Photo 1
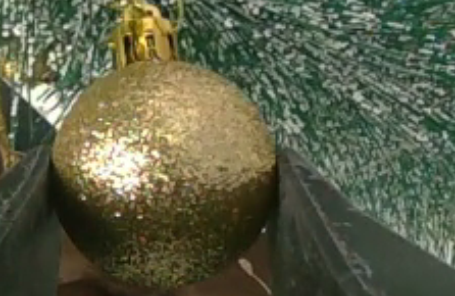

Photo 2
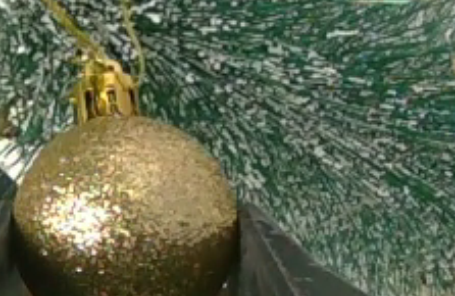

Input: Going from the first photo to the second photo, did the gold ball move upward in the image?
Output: no
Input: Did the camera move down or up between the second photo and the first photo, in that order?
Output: down
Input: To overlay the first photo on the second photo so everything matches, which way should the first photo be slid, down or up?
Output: down
